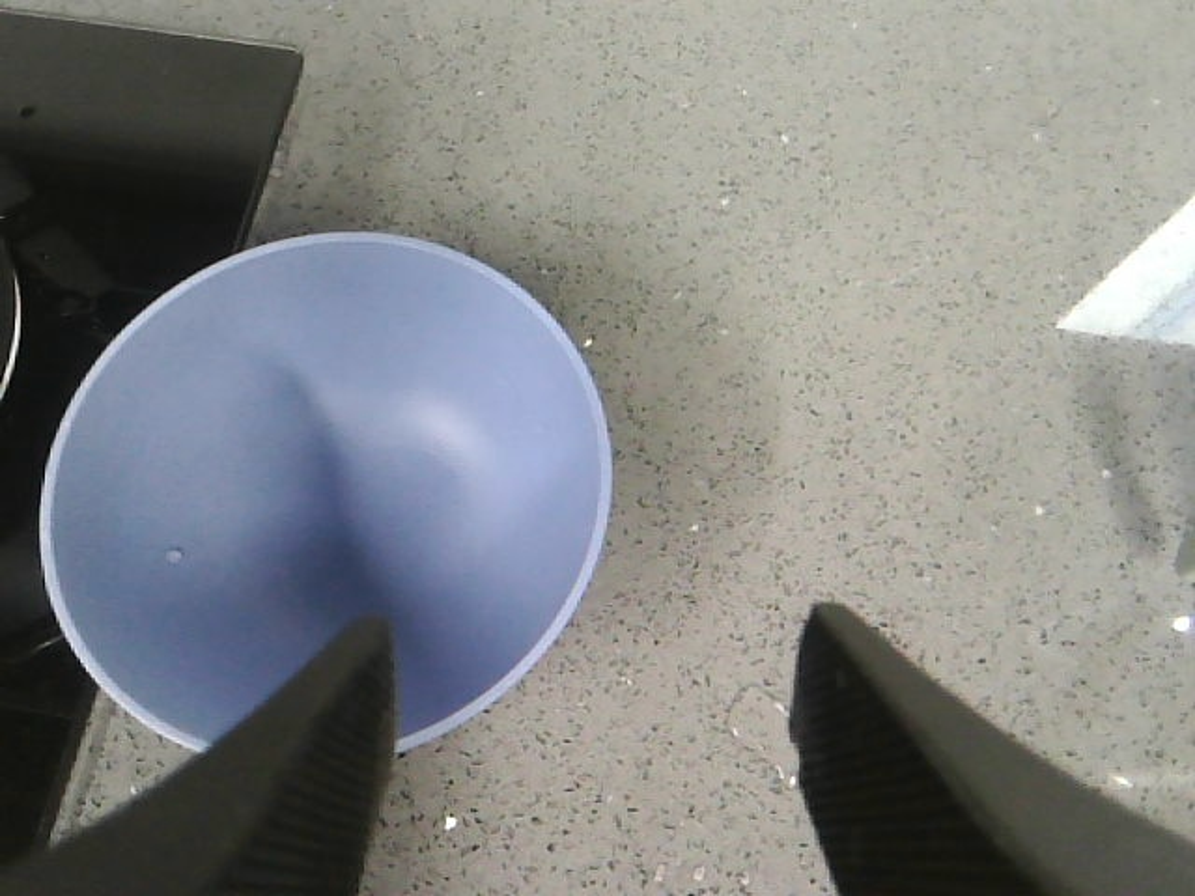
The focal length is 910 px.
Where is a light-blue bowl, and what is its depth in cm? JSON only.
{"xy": [281, 506], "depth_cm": 30.5}
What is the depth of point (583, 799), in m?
0.28
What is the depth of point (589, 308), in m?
0.35
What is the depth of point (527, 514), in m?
0.29
